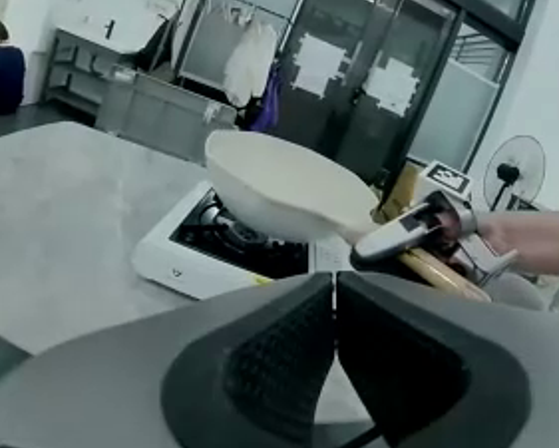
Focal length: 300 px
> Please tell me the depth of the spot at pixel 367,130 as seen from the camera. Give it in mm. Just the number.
2983
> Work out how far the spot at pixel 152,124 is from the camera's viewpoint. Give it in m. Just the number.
2.317
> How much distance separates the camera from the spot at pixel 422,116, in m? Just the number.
2.854
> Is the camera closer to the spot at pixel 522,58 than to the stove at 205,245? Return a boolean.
false
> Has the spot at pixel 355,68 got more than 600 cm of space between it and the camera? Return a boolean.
false
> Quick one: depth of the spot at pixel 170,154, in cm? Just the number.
242.9
